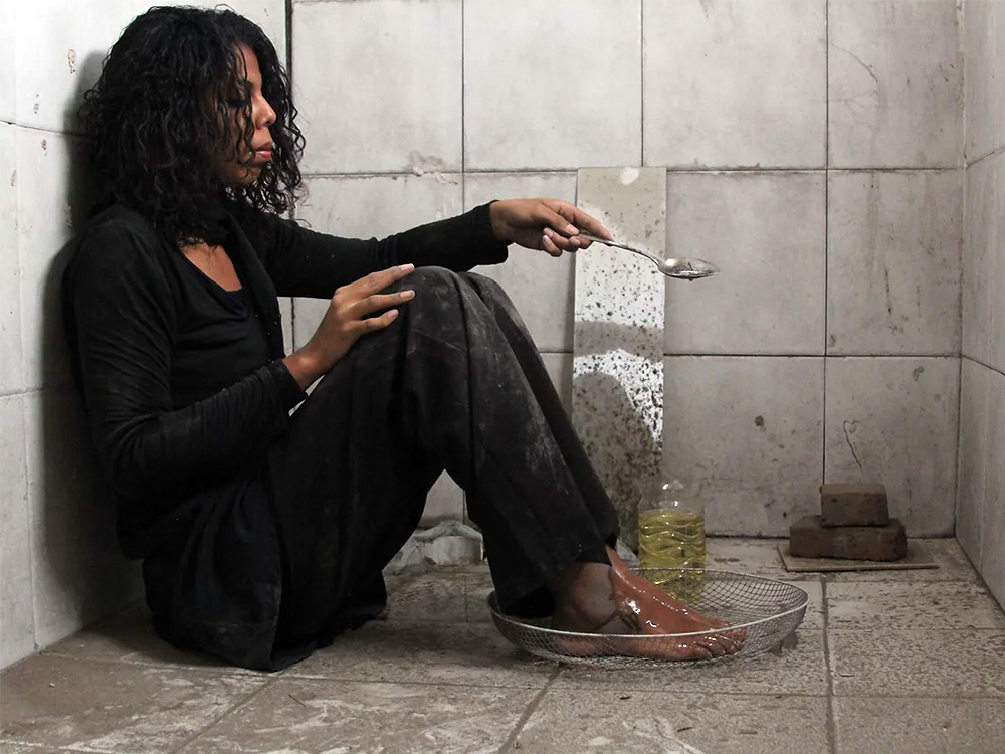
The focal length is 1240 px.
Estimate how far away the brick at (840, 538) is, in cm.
271.7
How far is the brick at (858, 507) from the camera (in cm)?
273.0
